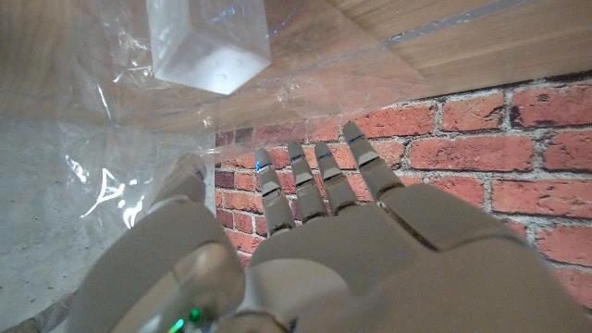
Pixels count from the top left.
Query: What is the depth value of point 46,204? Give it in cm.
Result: 51.9
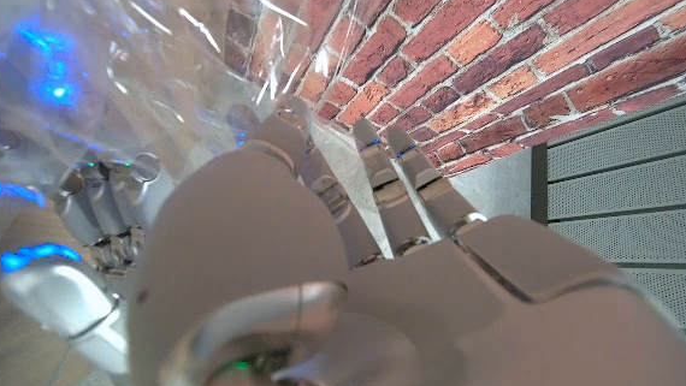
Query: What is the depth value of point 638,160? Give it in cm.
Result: 110.0
